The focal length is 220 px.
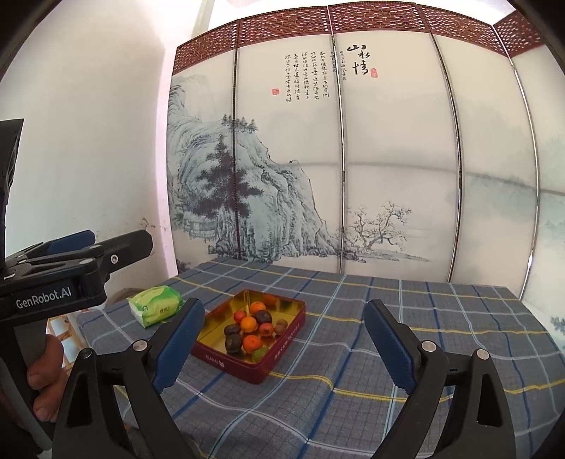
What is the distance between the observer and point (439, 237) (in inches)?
27.56

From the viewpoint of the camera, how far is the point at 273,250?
1.006 metres

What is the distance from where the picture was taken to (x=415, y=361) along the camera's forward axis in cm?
6.1

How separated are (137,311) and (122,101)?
3.818 ft

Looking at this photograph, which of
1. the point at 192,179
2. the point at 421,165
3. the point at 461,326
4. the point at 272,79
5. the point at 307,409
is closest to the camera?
the point at 307,409

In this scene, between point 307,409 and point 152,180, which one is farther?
point 152,180

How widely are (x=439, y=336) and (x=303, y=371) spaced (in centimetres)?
32.7

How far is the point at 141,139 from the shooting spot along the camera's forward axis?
0.981 metres

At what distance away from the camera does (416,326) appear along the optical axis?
42.6 centimetres

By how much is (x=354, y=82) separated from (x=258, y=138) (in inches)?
19.71

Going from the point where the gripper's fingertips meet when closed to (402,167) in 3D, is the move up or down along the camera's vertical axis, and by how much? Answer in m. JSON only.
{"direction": "up", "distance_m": 0.314}

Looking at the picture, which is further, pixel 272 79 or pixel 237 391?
pixel 272 79

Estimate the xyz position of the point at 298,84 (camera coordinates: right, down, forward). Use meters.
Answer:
(0.067, -0.688, 0.786)

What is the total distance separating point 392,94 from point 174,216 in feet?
4.189

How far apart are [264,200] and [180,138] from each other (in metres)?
0.629

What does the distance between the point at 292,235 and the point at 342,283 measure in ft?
1.122

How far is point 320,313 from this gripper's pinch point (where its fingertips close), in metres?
0.443

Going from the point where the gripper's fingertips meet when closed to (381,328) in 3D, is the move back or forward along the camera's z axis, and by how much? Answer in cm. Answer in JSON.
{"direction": "back", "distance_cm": 4.0}

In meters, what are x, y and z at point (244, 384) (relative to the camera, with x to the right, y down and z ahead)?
(-0.065, 0.245, 0.305)

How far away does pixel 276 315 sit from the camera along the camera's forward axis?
52.6 centimetres

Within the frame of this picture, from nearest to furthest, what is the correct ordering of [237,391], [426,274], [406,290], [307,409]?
1. [307,409]
2. [237,391]
3. [406,290]
4. [426,274]

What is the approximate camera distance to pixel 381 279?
720mm

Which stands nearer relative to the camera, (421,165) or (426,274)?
(421,165)

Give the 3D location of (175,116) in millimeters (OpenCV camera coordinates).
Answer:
(-625, -711, 1003)

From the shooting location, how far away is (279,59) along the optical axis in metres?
0.773

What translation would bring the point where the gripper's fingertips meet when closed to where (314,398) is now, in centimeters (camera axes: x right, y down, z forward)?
(4.4, 19.8, 12.7)

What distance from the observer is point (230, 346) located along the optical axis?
1.237 ft
